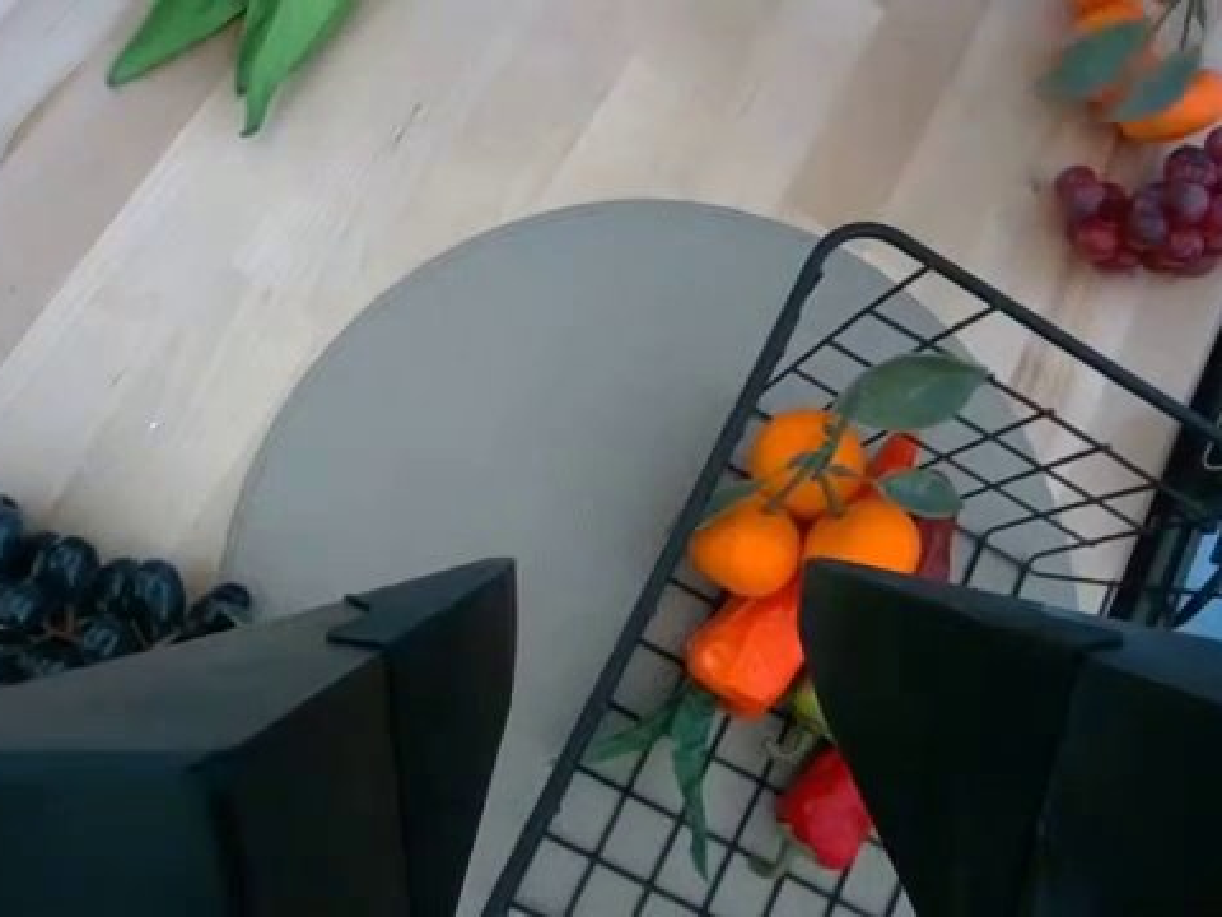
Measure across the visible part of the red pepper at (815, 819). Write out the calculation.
Actual span: about 3.4 cm
Edges: (783, 803), (863, 843)
Span in the image = sqrt((863 - 783)^2 + (843 - 803)^2) = 89 px
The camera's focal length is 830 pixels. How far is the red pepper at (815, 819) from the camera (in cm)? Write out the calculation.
Depth = focal length * actual span / span in the image = 830 * 3.4 / 89 = 31.7 cm
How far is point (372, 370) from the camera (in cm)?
34.5
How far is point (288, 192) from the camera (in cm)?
34.9
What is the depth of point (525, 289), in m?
0.36
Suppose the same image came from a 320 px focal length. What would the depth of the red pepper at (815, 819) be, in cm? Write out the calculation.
Depth = focal length * actual span / span in the image = 320 * 3.4 / 89 = 12.2 cm
